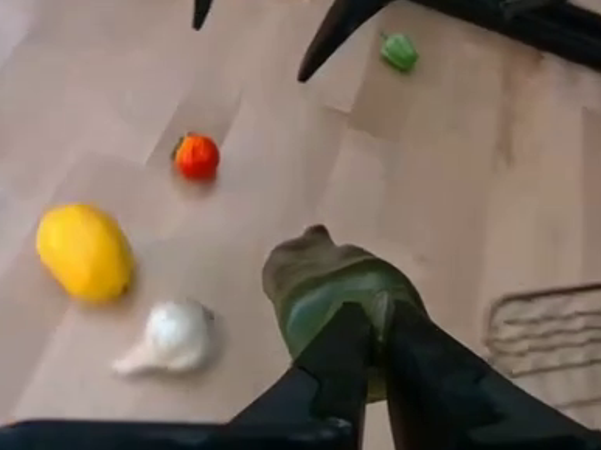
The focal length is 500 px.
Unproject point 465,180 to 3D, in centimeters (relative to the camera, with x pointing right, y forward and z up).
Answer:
(14.8, 44.7, 4.0)

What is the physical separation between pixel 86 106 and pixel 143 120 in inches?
1.81

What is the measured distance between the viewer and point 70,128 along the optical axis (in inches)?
15.72

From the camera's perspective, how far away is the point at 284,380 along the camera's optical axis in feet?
0.228

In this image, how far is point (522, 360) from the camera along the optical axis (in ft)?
1.215

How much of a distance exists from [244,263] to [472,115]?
0.276 meters

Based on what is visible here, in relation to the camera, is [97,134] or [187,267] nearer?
[187,267]

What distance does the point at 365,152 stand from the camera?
0.441m

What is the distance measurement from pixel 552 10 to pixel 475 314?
0.400 meters

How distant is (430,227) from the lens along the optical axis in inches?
16.32

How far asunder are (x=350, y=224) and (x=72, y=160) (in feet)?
0.714

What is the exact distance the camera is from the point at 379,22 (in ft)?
1.737

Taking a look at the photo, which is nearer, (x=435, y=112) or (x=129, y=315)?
(x=129, y=315)

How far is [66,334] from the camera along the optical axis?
1.064 feet

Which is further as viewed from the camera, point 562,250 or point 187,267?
point 562,250

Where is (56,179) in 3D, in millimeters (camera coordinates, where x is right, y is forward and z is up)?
(-179, 375, 33)

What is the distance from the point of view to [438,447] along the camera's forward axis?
6.2 cm

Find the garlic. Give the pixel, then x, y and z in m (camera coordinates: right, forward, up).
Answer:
[173,337], at (-0.074, 0.292, -0.065)
